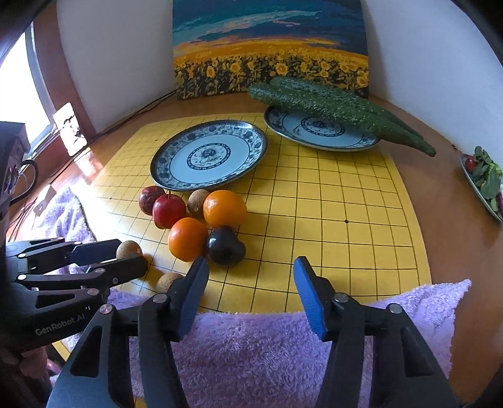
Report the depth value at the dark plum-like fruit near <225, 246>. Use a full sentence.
The distance from the camera to the dark plum-like fruit near <225, 246> is 13.1cm.

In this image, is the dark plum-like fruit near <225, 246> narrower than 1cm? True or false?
false

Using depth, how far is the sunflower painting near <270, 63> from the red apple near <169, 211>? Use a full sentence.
In the real scene, the sunflower painting near <270, 63> and the red apple near <169, 211> are separated by 41.4cm, point to point.

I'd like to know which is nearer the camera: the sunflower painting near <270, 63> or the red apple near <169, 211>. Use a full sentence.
When the sunflower painting near <270, 63> and the red apple near <169, 211> are compared by distance to the camera, the closer is the red apple.

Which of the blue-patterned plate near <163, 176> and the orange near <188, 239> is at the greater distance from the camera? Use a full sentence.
Of the blue-patterned plate near <163, 176> and the orange near <188, 239>, the more distant from the viewpoint is the blue-patterned plate.

